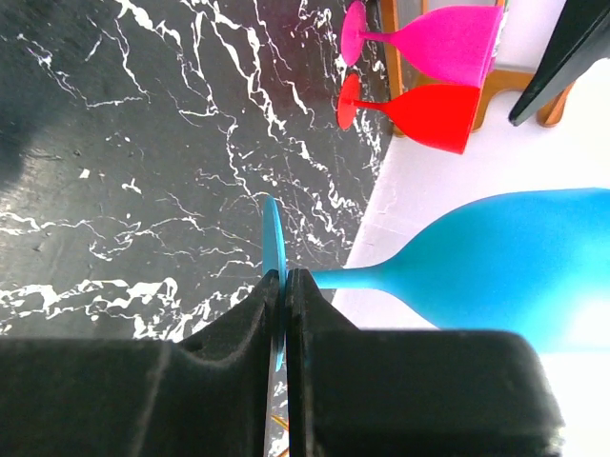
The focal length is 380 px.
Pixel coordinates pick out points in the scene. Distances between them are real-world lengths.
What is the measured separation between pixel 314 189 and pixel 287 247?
3.41 inches

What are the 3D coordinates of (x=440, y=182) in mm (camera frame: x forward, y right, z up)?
(768, 277, 102)

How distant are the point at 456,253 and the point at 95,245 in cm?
20.9

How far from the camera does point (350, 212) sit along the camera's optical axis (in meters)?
0.689

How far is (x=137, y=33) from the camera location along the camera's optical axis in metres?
0.216

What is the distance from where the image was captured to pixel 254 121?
34.2 cm

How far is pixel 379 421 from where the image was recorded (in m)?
0.030

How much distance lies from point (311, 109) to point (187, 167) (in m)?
0.199

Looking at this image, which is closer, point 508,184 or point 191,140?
point 191,140

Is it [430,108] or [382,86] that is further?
[382,86]

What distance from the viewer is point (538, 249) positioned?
152 millimetres

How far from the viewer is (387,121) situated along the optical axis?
0.728 meters

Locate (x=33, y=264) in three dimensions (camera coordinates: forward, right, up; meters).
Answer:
(0.202, -0.148, -0.017)

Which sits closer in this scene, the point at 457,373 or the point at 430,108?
the point at 457,373

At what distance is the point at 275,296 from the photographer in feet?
0.360

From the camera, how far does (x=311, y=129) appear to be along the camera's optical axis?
447 mm

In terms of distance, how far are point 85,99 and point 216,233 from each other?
164 mm

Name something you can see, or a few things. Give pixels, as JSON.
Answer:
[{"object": "pink glass", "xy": [433, 38]}, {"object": "red glass", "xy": [418, 109]}, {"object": "blue wine glass", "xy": [496, 256]}]
